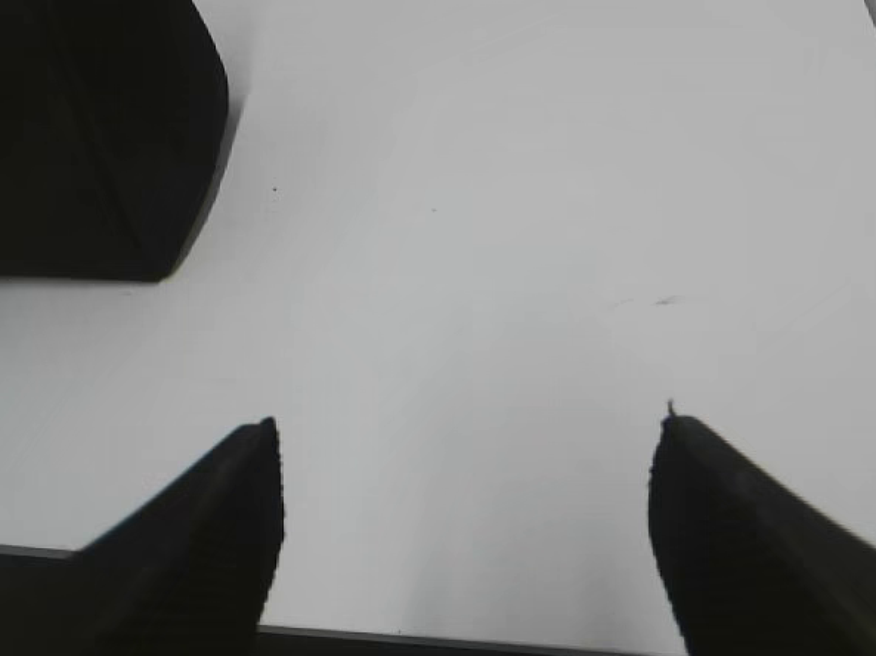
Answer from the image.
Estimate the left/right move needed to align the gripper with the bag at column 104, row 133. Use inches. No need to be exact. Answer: About 6 in to the left, I think.
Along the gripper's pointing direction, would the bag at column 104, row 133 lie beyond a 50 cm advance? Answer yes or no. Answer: No.
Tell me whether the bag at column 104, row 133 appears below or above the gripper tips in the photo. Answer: The bag at column 104, row 133 appears above the gripper tips in the photo.
